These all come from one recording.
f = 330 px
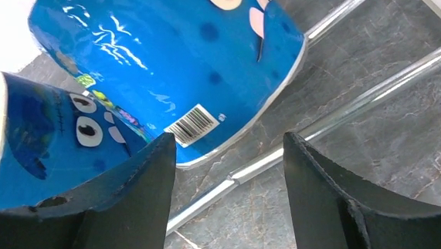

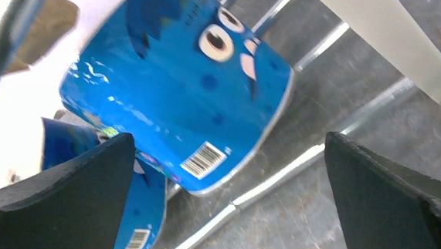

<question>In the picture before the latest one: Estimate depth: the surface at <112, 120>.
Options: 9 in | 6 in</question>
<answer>9 in</answer>
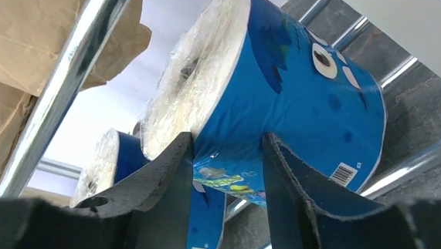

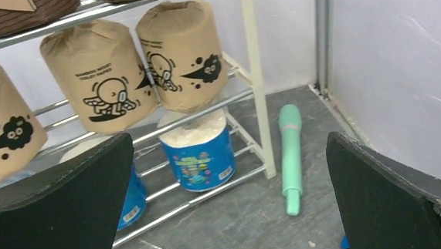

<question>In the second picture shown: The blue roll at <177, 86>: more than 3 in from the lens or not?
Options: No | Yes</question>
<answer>Yes</answer>
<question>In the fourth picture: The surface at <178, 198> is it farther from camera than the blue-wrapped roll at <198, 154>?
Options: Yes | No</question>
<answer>Yes</answer>
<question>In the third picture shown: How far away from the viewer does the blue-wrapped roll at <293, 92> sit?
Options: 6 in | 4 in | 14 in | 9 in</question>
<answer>6 in</answer>
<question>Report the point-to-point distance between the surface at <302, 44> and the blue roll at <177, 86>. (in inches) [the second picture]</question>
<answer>5 in</answer>
